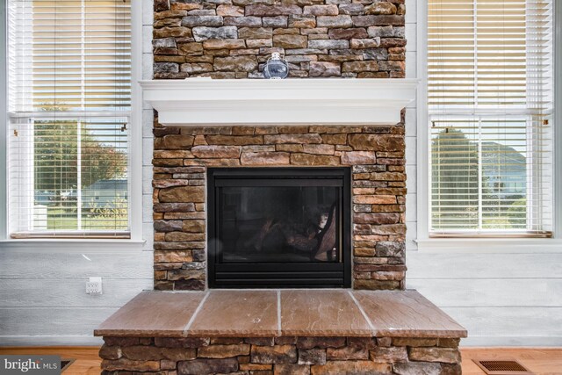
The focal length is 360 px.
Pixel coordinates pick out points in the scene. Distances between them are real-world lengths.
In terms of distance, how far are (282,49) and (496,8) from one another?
1391 millimetres

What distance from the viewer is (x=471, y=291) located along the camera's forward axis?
2242mm

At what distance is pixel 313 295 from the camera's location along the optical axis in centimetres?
209

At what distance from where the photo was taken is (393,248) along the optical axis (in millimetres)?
2184

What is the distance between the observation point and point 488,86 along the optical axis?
2293 mm

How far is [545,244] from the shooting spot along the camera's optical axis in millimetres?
2244

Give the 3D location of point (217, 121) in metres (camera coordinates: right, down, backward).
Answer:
(-0.36, -0.37, -2.05)

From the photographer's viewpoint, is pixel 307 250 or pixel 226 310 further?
pixel 307 250

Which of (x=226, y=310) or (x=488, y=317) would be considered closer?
(x=226, y=310)

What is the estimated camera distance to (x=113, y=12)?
7.45ft

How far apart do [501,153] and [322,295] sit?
1.45 m

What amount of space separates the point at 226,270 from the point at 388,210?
106cm

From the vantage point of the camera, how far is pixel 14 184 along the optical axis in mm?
2314

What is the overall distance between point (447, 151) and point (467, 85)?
0.44m

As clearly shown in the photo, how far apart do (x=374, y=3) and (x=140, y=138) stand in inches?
63.8

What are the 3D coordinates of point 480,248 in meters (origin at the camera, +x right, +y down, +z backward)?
(1.24, 0.37, -2.24)

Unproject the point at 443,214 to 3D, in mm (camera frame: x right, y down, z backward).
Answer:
(1031, 172, -2293)

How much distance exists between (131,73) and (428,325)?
217 cm

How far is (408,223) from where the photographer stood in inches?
87.5

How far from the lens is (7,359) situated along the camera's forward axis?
2025mm

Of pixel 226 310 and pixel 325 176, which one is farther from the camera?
pixel 325 176
